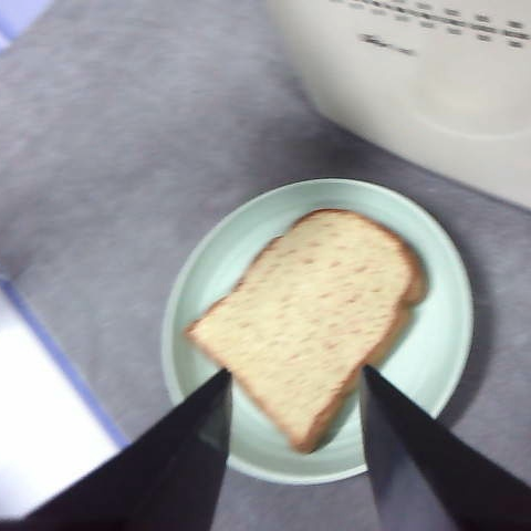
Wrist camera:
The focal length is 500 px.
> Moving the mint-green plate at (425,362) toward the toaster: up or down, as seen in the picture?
up
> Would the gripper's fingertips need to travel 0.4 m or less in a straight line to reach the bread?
Yes
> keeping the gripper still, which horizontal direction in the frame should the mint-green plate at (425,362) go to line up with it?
left
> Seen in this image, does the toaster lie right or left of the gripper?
right
